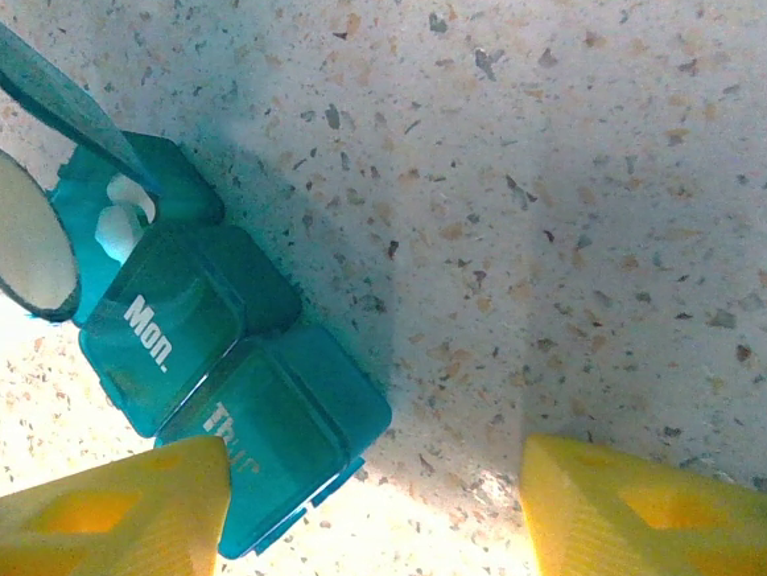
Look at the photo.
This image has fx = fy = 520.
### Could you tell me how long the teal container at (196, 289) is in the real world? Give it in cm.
I make the teal container at (196, 289) about 4.2 cm.

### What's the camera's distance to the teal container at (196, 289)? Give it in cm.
Close to 9.7 cm.

